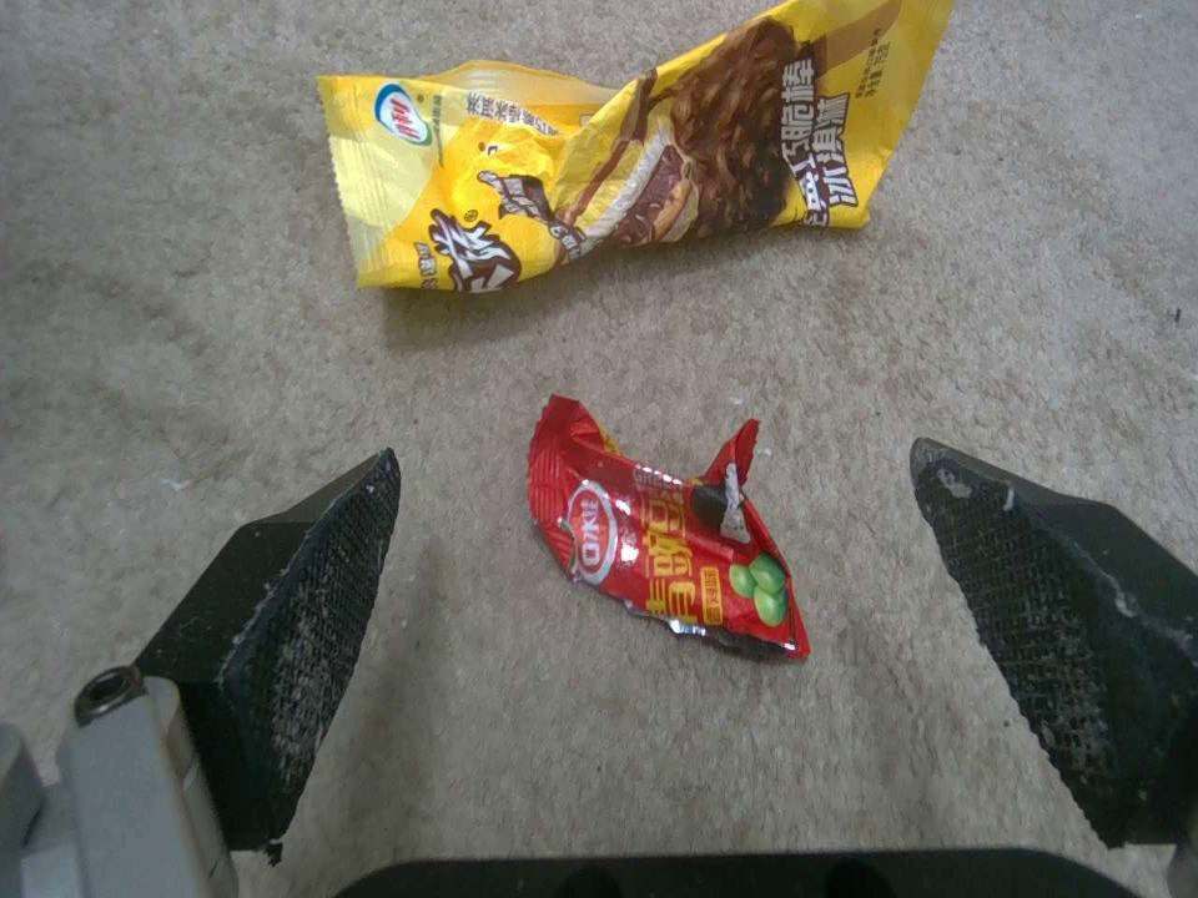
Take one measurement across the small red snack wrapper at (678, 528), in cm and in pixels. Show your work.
Physical size: about 6.0 cm
Edge pixels: (528, 509), (774, 541)
Size in pixels = sqrt((774 - 528)^2 + (541 - 509)^2) = 248 px
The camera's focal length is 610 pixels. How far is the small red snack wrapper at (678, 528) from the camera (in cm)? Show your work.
Depth = focal length * physical size / size in pixels = 610 * 6.0 / 248 = 14.8 cm
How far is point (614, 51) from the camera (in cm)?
25.4
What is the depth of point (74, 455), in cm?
13.6
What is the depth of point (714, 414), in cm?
17.9
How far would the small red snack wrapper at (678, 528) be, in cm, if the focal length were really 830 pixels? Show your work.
Depth = focal length * physical size / size in pixels = 830 * 6.0 / 248 = 20.1 cm
